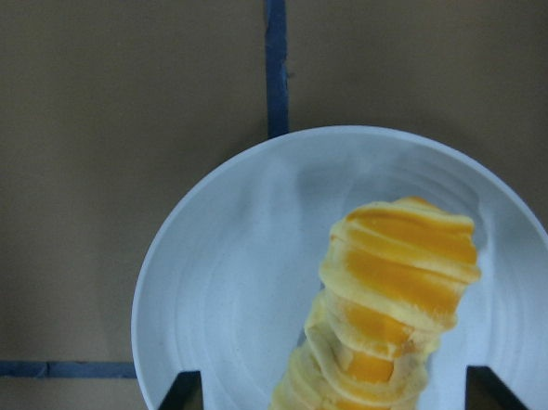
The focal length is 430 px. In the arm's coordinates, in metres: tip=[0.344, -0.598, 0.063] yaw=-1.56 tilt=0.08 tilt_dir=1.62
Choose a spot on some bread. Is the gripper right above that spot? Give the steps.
Bread: pixel (390, 297)
Spot straight below the gripper: (331, 375)
Gap right in the picture ≈ 0.022 m
Gap up in the picture ≈ 0.031 m
Picture right, in the arm's axes = (cos(yaw), sin(yaw)) = (cos(-1.56), sin(-1.56)) = (0.011, -1.000)
Picture up, in the arm's axes = (-sin(yaw), cos(yaw)) = (1.000, 0.011)
Move = gap right · picture right + gap up · picture up = 0.022 · (0.011, -1.000) + 0.031 · (1.000, 0.011) = (0.031, -0.022) m
Target = tip + move = (0.344, -0.598) + (0.031, -0.022) = (0.375, -0.620) m
Length of the move = √(0.031² + (-0.022)²) = 0.038 m
Lined up (within 0.02 m)? 0.038 ≥ 0.02, so no
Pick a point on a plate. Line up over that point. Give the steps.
Plate: pixel (224, 297)
Spot straight below the gripper: (331, 375)
Gap right in the picture ≈ -0.054 m
Gap up in the picture ≈ 0.017 m
Picture right, in the arm's axes = (cos(yaw), sin(yaw)) = (cos(-1.56), sin(-1.56)) = (0.011, -1.000)
Picture up, in the arm's axes = (-sin(yaw), cos(yaw)) = (1.000, 0.011)
Move = gap right · picture right + gap up · picture up = -0.054 · (0.011, -1.000) + 0.017 · (1.000, 0.011) = (0.016, 0.054) m
Target = tip + move = (0.344, -0.598) + (0.016, 0.054) = (0.360, -0.544) m
Length of the move = √(0.016² + 0.054²) = 0.056 m
Lined up before moving (within 0.02 m)? 0.056 ≥ 0.02, so no
